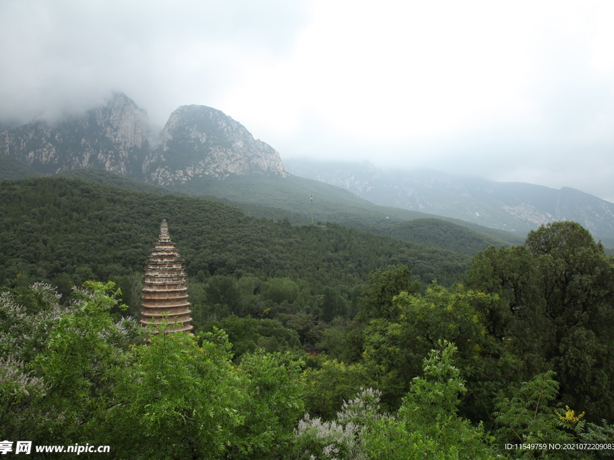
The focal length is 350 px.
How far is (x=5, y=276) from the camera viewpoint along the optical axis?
57.4 metres

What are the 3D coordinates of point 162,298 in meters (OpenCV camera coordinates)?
(-10.21, 4.90, 25.30)

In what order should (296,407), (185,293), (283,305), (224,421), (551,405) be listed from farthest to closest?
(283,305), (185,293), (551,405), (296,407), (224,421)

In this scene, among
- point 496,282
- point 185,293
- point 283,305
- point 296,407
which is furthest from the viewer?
point 283,305

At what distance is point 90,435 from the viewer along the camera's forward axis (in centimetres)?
774

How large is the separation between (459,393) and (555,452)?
6.70 m

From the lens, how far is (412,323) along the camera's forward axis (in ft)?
54.6

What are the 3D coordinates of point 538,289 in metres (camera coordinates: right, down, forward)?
(11.95, 3.08, 18.10)

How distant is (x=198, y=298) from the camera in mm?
62774

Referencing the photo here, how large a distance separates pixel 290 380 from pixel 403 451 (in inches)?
127

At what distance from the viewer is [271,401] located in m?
8.74

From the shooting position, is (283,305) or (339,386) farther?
(283,305)

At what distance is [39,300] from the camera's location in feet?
46.5

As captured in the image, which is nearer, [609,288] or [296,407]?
[296,407]

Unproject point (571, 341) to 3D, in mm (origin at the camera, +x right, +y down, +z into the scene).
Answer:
(12059, 5124, 16004)

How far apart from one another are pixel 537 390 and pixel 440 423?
16.7ft

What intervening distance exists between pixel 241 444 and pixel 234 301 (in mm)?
56574

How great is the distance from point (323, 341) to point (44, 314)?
31.8 meters

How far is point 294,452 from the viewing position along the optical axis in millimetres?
9414

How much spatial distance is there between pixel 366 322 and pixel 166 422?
20545 mm

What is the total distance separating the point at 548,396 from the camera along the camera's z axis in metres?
11.1

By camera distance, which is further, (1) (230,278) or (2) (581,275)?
(1) (230,278)

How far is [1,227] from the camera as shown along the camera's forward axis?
7631 cm
